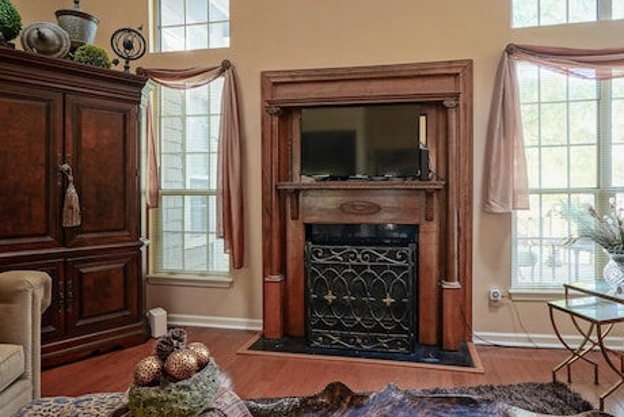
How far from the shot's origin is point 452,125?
299 centimetres

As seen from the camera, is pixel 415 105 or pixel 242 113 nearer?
pixel 415 105

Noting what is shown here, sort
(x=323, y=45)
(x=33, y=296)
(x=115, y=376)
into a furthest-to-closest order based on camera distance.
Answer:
(x=323, y=45) > (x=115, y=376) > (x=33, y=296)

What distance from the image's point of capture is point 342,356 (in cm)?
298

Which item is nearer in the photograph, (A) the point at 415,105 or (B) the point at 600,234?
(B) the point at 600,234

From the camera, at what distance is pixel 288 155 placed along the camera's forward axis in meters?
3.44

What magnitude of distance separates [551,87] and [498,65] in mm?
474

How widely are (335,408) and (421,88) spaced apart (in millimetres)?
2384

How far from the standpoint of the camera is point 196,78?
12.0 feet

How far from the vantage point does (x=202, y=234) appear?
385 centimetres

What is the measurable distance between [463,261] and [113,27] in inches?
154

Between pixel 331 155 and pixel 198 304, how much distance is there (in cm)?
190

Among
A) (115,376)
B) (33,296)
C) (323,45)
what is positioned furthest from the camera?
(323,45)

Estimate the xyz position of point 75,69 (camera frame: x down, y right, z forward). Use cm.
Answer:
(-103, -173, 302)

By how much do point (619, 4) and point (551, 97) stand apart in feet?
2.94

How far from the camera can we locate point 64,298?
10.0 feet

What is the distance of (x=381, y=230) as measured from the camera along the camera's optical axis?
3.18 meters

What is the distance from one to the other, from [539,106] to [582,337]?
189 centimetres

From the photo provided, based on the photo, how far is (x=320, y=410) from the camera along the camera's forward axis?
7.31ft

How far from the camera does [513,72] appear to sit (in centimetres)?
292

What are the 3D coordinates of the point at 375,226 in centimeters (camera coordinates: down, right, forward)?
(14, 53, 319)

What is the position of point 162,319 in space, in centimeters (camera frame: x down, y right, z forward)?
(97, -130, 361)
